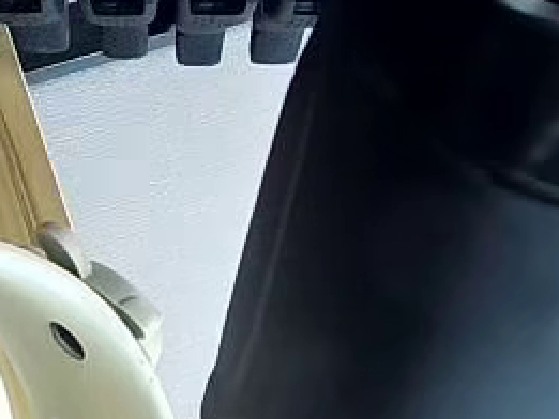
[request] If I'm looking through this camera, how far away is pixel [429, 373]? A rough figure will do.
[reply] Roughly 6cm.
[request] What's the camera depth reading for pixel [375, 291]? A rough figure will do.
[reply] Roughly 6cm.
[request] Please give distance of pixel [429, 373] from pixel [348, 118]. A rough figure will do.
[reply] Roughly 2cm.
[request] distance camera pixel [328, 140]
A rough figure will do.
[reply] Roughly 6cm.
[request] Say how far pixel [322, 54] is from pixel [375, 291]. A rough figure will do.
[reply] Roughly 2cm.
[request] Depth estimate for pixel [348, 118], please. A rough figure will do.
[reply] Roughly 6cm.
